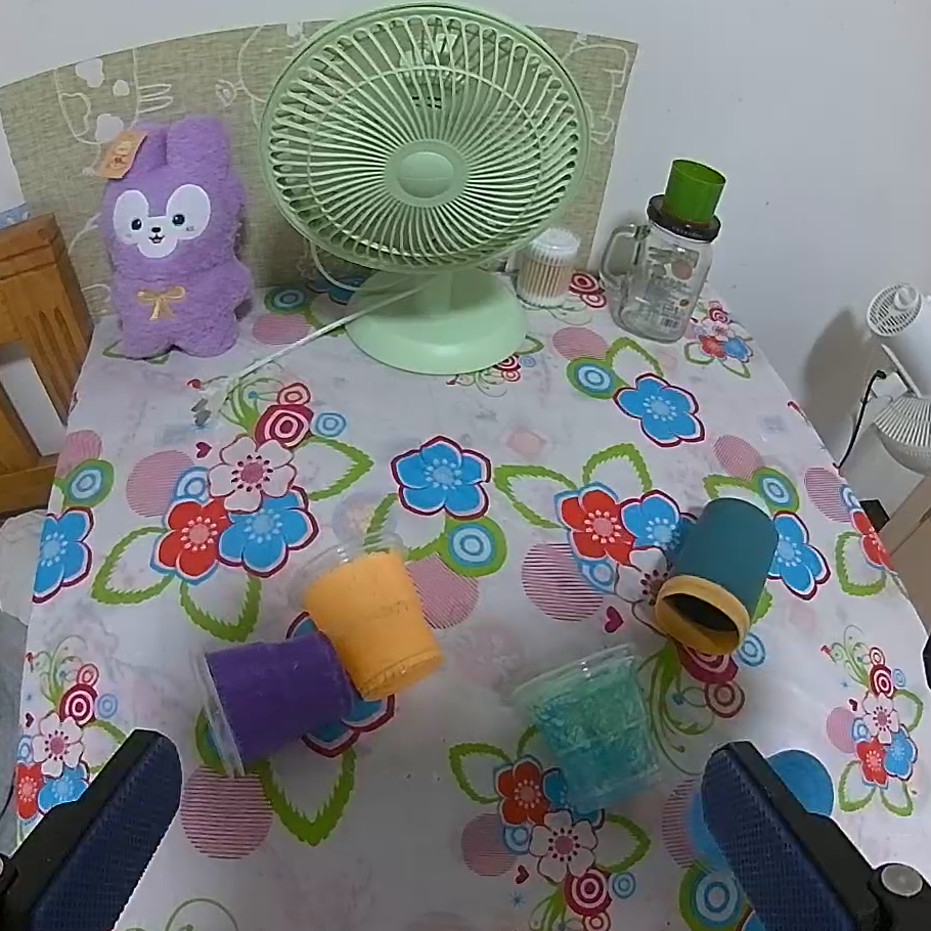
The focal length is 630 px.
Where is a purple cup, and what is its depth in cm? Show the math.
Location: (273, 693)
Edges: (254, 642), (295, 739)
Apparent size = sqrt((295 - 254)^2 + (739 - 642)^2) = 105 px
Real size: about 5.8 cm
Distance from the camera = focal length * real size / apparent size = 630 * 5.8 / 105 = 34.8 cm
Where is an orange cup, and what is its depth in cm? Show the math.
Location: (375, 621)
Edges: (331, 644), (423, 606)
Apparent size = sqrt((423 - 331)^2 + (644 - 606)^2) = 100 px
Real size: about 5.7 cm
Distance from the camera = focal length * real size / apparent size = 630 * 5.7 / 100 = 35.9 cm
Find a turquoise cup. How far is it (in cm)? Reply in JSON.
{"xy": [595, 728], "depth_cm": 31.8}
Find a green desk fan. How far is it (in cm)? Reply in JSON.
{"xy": [432, 181], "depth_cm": 34.6}
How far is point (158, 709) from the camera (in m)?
0.37
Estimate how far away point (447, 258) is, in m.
0.42
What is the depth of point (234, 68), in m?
0.40
